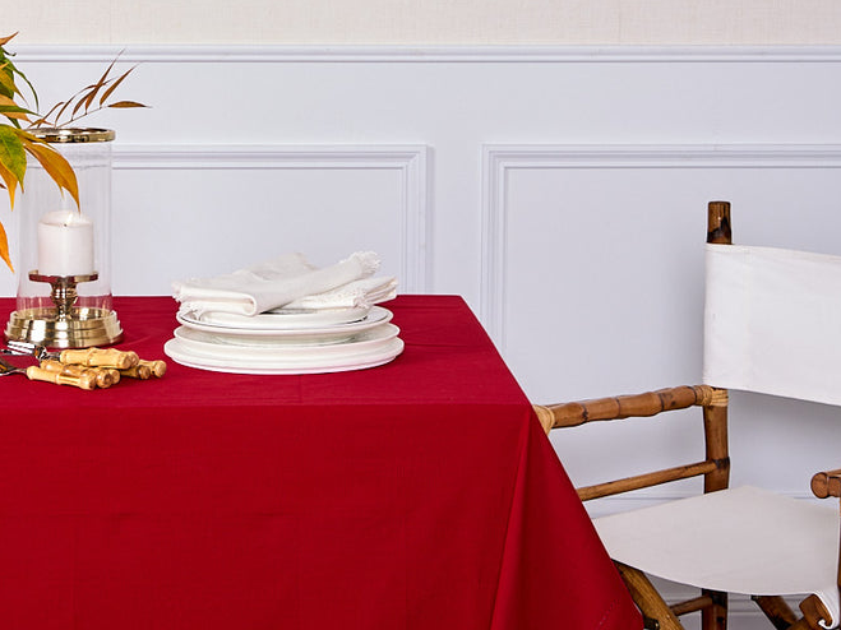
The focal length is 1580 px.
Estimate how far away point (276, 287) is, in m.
1.882
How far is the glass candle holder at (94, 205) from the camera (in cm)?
198.2
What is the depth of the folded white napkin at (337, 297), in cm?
187.1
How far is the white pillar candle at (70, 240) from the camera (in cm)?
190.2
